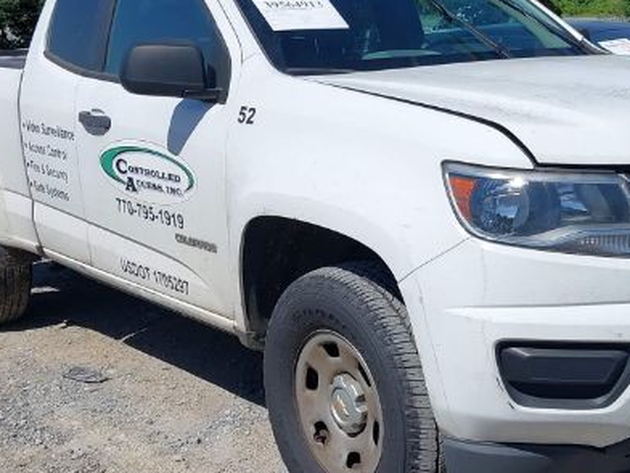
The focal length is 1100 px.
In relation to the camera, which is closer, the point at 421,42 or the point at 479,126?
the point at 479,126

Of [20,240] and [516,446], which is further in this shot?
[20,240]

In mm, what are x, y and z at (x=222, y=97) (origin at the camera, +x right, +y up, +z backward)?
(-327, 501, -3999)

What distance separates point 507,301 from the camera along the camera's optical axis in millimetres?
2914

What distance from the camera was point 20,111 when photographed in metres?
5.42

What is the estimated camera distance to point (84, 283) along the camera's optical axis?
7245mm

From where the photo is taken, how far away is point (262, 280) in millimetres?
3966

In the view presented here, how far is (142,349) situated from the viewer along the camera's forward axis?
5853 millimetres

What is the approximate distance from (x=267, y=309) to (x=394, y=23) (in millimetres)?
1253

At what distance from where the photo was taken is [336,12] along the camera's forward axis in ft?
13.9

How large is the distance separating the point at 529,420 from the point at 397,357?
0.43m

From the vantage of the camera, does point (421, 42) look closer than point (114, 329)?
Yes

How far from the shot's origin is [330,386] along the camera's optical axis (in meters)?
3.59

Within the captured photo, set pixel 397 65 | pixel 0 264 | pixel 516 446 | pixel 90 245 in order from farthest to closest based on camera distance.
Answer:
1. pixel 0 264
2. pixel 90 245
3. pixel 397 65
4. pixel 516 446

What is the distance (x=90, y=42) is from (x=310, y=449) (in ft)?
7.46

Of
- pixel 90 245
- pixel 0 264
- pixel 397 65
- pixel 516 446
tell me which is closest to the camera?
pixel 516 446

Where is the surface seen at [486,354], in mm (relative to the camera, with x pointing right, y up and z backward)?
(461, -319, -2937)

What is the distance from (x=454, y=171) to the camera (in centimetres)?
303

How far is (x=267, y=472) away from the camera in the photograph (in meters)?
4.25

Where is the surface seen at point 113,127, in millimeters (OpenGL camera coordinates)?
(-816, 446, -4614)

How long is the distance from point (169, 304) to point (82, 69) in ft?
3.95

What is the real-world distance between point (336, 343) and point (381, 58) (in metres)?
1.19

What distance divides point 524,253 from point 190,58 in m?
1.56
